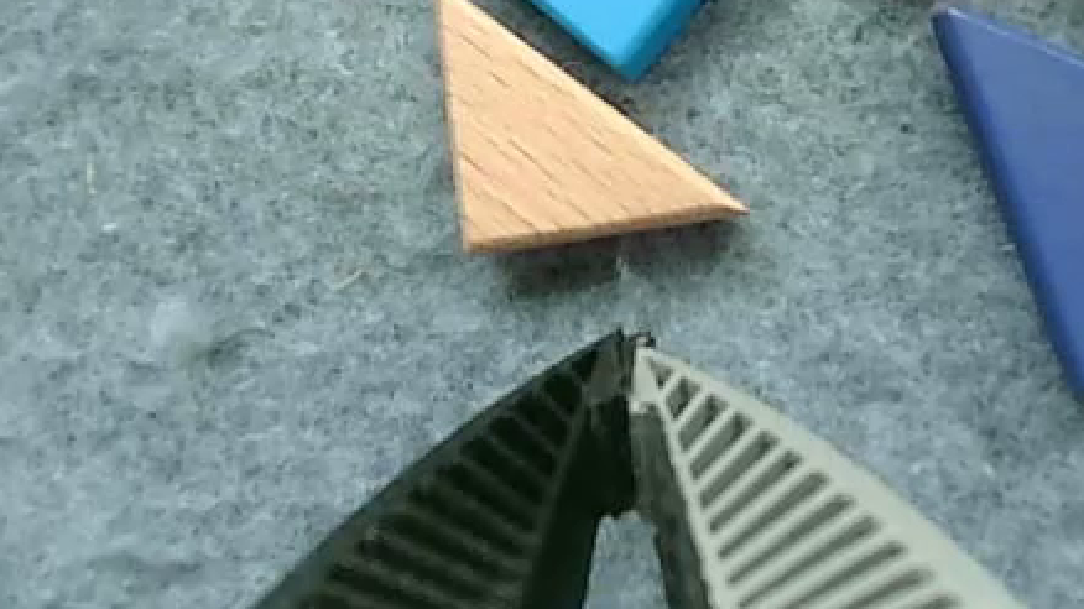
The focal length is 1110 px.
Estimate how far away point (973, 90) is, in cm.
12.7
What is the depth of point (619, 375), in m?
0.123
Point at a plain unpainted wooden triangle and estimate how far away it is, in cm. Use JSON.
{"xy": [555, 167], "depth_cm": 13.3}
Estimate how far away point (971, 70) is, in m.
0.127
